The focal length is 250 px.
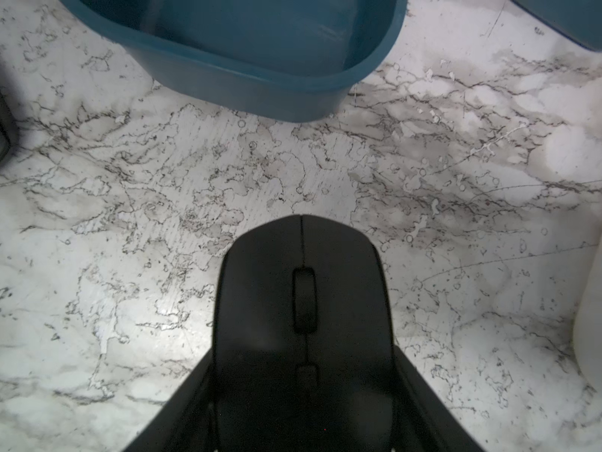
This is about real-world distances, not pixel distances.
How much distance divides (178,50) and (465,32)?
8.61 inches

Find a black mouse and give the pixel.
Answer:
[303,274]

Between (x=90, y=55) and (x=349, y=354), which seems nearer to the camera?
(x=349, y=354)

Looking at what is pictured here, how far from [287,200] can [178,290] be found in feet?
0.292

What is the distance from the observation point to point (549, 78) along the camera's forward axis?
200 millimetres

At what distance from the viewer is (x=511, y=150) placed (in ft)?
0.635

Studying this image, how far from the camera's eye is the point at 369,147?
0.603 ft

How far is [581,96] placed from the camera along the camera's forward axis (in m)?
0.202

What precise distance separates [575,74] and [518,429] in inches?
10.57

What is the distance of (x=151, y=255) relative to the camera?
0.547 feet

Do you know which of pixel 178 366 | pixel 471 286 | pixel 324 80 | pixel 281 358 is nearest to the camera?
pixel 281 358

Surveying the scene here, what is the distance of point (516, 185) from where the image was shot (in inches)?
7.57

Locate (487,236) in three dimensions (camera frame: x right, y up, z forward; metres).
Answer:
(0.142, -0.007, 0.188)

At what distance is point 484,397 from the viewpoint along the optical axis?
0.589 feet

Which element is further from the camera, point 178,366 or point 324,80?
point 178,366

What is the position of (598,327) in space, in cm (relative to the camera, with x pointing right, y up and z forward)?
(21.0, -6.7, 17.2)

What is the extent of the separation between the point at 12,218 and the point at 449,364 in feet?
0.985

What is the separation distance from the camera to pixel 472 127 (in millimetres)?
192
